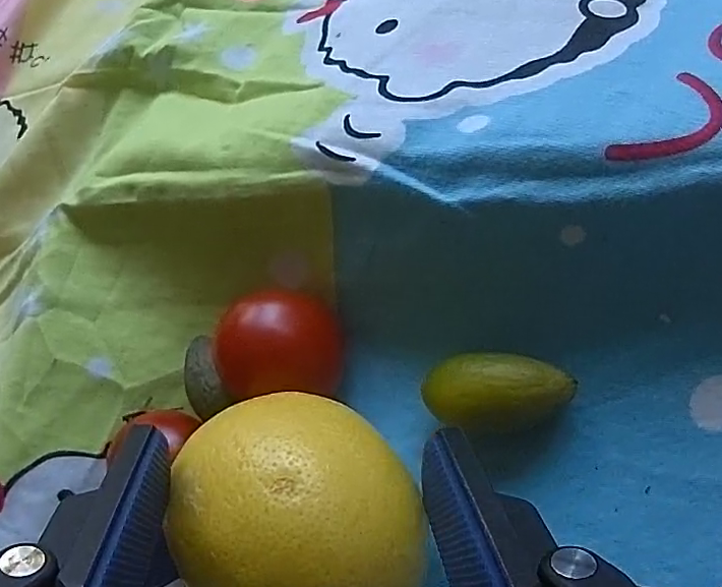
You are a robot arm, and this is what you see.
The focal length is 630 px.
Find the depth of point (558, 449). About 13.4 cm from the camera.
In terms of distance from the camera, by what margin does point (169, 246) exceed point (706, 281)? It's 5.8 cm deeper.
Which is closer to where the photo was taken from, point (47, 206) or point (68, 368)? Point (68, 368) is closer to the camera.
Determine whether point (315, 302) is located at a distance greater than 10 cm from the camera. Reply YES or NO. YES
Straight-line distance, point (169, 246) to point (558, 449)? The distance is about 12.0 cm.
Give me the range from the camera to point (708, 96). Maybe 11.6 cm.
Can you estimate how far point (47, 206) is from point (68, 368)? Roughly 8.8 cm.
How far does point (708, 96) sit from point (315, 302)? Estimated: 10.6 cm.
